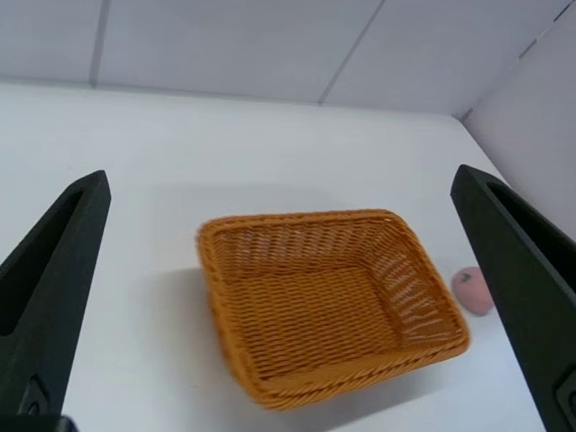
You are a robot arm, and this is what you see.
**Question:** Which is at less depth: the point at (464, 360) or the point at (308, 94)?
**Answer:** point at (464, 360)

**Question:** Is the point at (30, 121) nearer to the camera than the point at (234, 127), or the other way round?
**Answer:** point at (30, 121)

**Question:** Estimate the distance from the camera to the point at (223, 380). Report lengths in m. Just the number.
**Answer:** 0.484

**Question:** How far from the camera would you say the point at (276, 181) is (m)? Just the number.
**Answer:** 0.693

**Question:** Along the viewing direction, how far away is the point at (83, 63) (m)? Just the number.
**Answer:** 0.617

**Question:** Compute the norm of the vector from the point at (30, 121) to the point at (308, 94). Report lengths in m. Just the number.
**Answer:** 0.457

